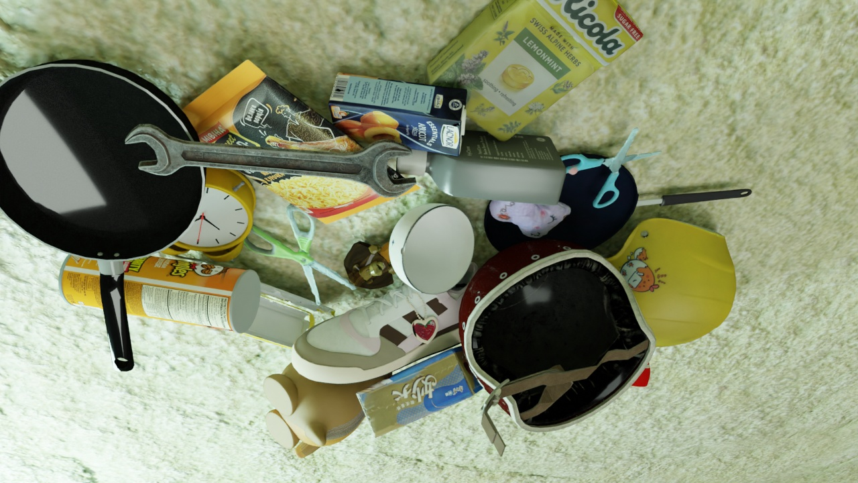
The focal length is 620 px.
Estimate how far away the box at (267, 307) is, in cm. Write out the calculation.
Edge pixels: (215, 274), (315, 323)
Actual size across the view ≈ 15.2 cm
Size in the image = √((315 − 215)² + (323 − 274)²) = 111 px
Depth = focal length × actual size ÷ size in the image = 620 × 15.2 ÷ 111 = 84.9 cm
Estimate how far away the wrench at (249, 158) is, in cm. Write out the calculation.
Edge pixels: (140, 162), (415, 180)
Actual size across the view ≈ 26.6 cm
Size in the image = √((415 − 140)² + (180 − 162)²) = 276 px
Depth = focal length × actual size ÷ size in the image = 620 × 26.6 ÷ 276 = 59.8 cm
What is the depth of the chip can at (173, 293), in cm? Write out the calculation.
Edge pixels: (61, 271), (258, 304)
Actual size across the view ≈ 23.7 cm
Size in the image = √((258 − 61)² + (304 − 271)²) = 200 px
Depth = focal length × actual size ÷ size in the image = 620 × 23.7 ÷ 200 = 73.5 cm
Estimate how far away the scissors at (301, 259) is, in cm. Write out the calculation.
Edge pixels: (244, 240), (355, 288)
Actual size across the view ≈ 15.6 cm
Size in the image = √((355 − 244)² + (288 − 240)²) = 121 px
Depth = focal length × actual size ÷ size in the image = 620 × 15.6 ÷ 121 = 79.9 cm
